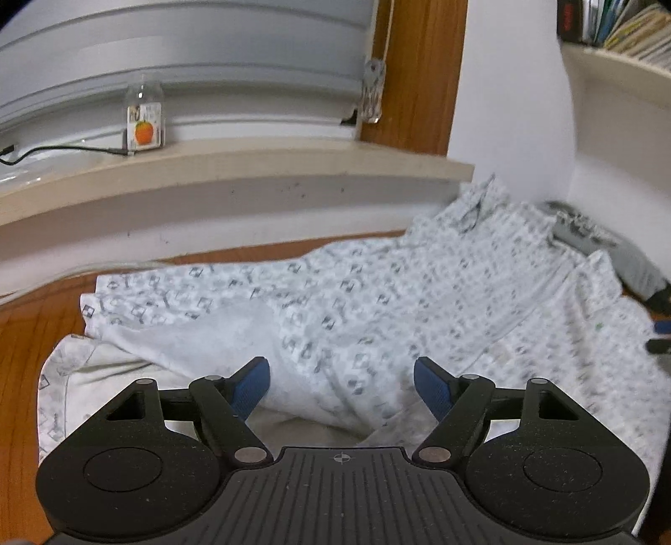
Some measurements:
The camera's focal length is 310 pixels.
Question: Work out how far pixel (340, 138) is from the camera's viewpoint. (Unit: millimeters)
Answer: Close to 430 millimeters.

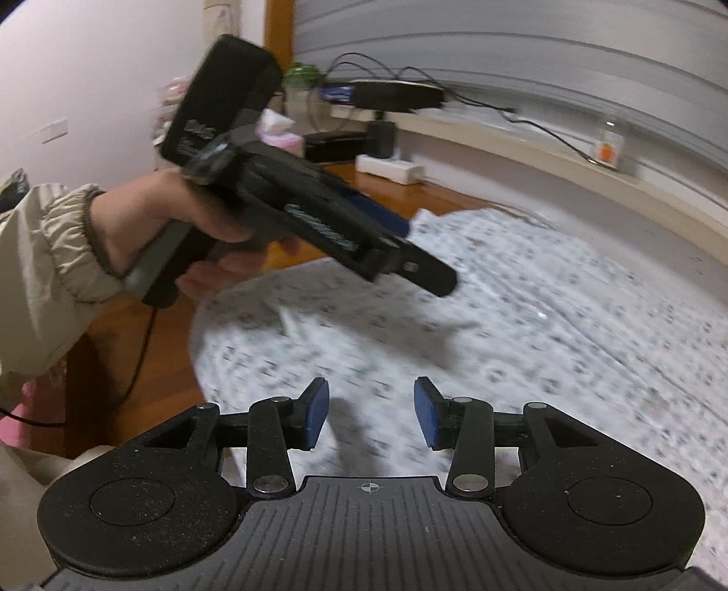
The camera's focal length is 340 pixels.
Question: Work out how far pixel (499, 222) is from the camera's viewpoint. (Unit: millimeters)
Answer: Close to 402 millimeters.

